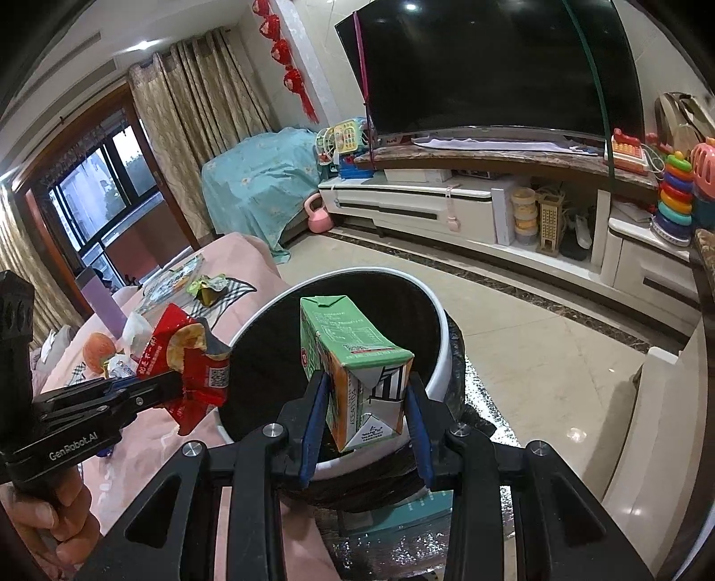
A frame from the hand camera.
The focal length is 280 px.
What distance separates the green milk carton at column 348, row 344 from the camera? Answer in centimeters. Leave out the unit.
11.4
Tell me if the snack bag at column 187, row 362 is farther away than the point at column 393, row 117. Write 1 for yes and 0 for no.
0
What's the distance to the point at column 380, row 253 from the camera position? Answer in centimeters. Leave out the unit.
132.4
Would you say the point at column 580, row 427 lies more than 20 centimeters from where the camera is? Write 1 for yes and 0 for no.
1
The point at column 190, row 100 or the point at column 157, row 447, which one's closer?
point at column 157, row 447
